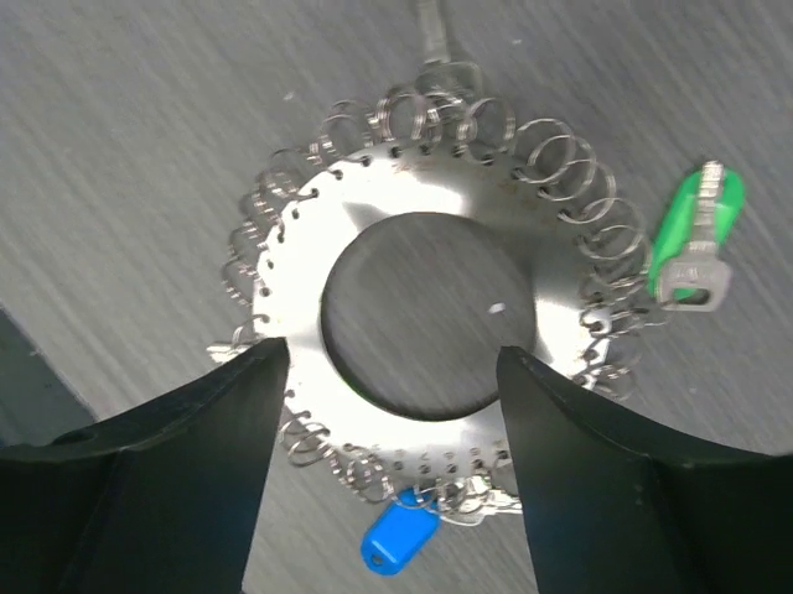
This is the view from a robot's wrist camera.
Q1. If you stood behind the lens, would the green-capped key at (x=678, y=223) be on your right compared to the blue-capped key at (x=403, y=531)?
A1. yes

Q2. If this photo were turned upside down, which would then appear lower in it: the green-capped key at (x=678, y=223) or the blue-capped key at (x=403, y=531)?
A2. the green-capped key

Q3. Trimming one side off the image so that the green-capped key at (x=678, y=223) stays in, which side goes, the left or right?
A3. left

